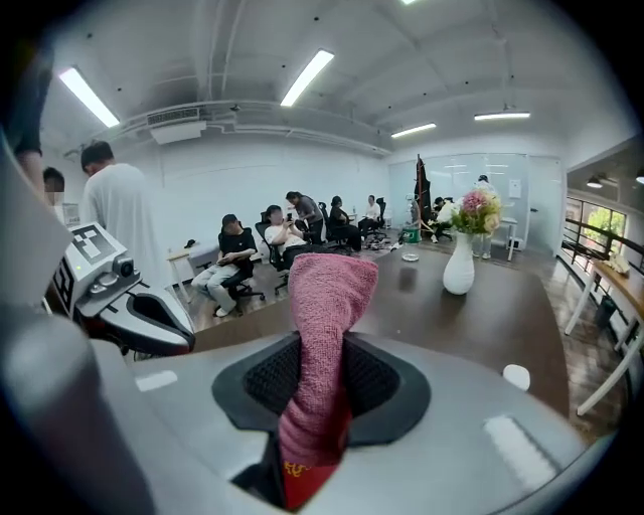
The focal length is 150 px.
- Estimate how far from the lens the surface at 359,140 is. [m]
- 3.358 m
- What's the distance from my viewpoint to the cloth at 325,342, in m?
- 0.095 m
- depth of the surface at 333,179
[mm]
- 3579 mm
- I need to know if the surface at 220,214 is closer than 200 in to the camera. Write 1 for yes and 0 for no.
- 1
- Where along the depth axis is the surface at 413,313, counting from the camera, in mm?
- 375 mm
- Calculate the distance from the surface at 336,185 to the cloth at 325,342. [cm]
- 407.2 cm
